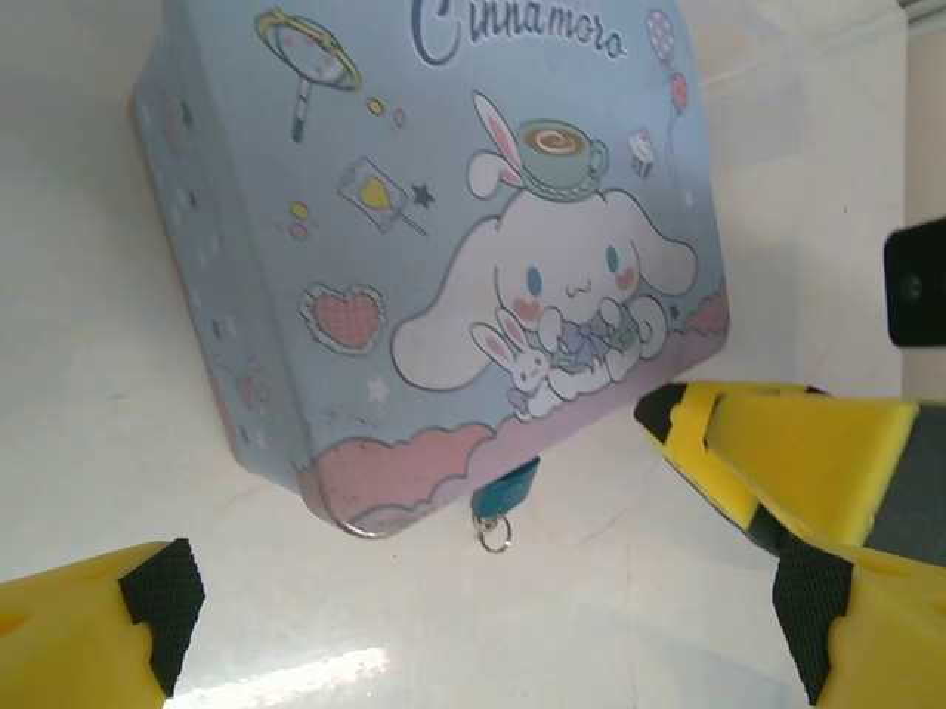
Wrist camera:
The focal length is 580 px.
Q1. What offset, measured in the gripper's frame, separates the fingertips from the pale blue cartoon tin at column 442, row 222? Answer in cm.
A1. Left 0.9 cm / up 4.0 cm / forward 6.9 cm

